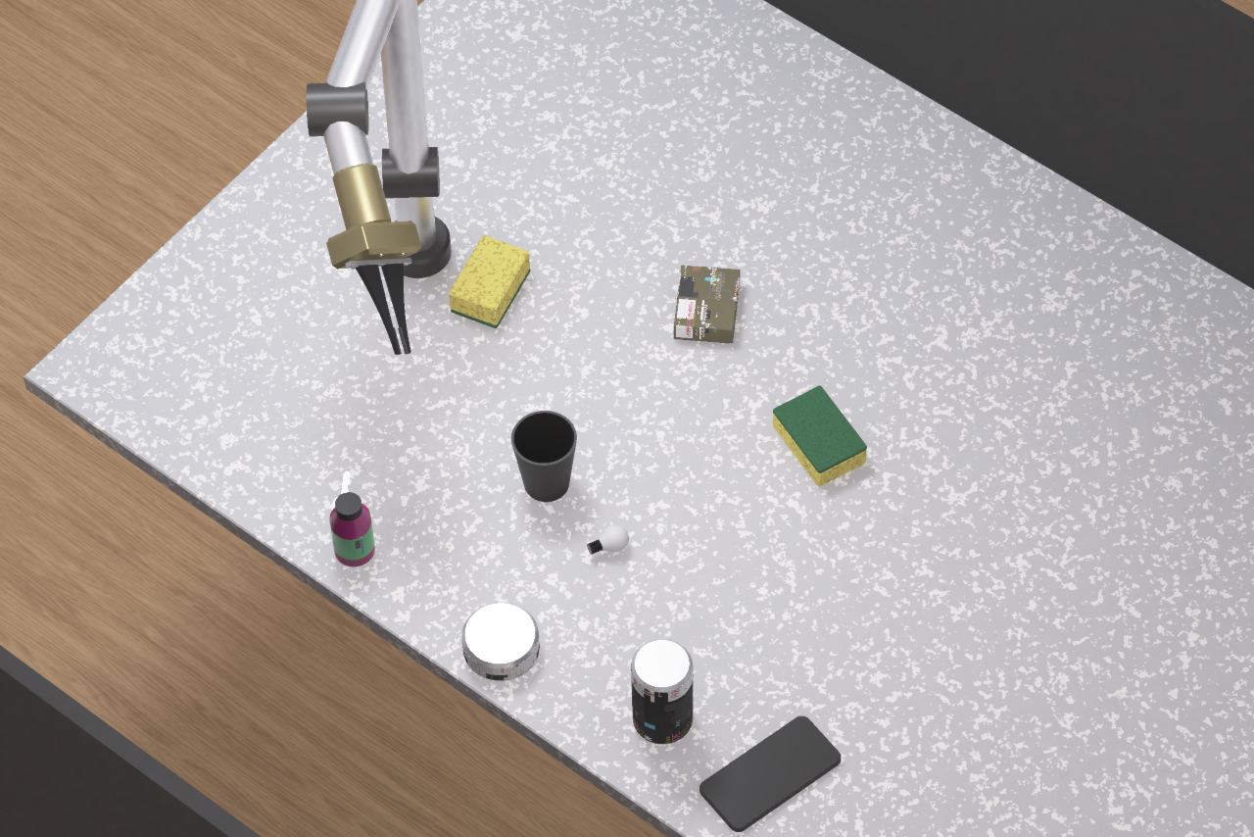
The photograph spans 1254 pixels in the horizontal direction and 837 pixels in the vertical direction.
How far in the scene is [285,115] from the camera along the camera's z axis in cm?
550.3

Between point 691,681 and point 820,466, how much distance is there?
1.176ft

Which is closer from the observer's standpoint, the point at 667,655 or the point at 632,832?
the point at 667,655

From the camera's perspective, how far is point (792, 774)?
4.048m

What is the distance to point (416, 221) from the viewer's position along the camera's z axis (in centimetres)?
436.6

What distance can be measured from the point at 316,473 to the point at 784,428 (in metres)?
0.537

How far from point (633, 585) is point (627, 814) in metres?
0.731

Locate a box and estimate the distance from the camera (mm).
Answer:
(706,304), 4375 mm

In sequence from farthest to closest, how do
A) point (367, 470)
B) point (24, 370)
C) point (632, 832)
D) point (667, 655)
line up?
point (24, 370) > point (632, 832) > point (367, 470) > point (667, 655)

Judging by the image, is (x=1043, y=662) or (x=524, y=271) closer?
(x=1043, y=662)

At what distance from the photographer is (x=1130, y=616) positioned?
4161 mm

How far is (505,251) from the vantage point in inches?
173.54

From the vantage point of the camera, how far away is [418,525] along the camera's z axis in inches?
167.03

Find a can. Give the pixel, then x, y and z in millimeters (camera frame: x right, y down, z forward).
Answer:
[661, 691], at (37, 290, 3981)

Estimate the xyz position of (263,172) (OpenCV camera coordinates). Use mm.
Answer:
(-440, -298, 4529)

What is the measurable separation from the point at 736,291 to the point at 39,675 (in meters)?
0.983

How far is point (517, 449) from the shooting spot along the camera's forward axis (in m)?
4.219

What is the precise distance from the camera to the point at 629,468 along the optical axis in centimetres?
428.1

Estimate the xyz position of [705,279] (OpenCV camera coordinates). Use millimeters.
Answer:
(93, -163, 4395)
